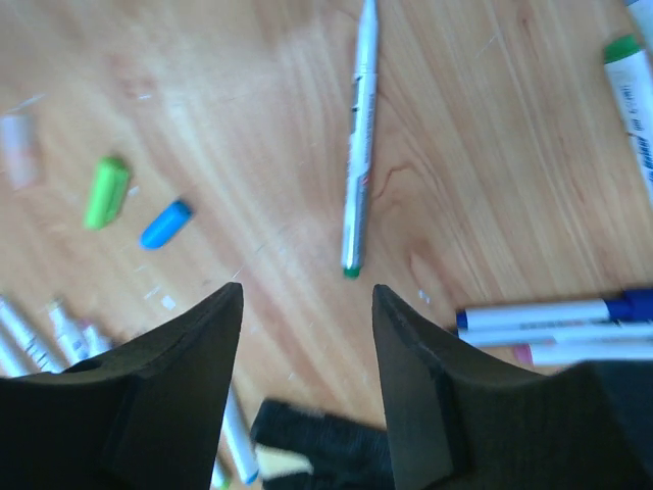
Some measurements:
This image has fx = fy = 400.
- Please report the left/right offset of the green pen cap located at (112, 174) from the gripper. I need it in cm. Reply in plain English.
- The lateral offset of the green pen cap located at (112, 174) from the gripper fingertips is 10.4 cm left.
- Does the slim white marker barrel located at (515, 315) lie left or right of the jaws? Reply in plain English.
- Relative to the end effector, the slim white marker barrel located at (515, 315) falls on the right.
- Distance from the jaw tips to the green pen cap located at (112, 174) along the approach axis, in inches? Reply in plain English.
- The remaining forward travel before the fingers are even with the green pen cap located at (112, 174) is 3.1 in.
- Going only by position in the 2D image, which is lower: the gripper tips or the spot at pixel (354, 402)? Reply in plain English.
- The spot at pixel (354, 402) is lower in the 2D image.
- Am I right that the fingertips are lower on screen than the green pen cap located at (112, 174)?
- Yes.
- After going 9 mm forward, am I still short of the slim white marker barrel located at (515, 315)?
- yes
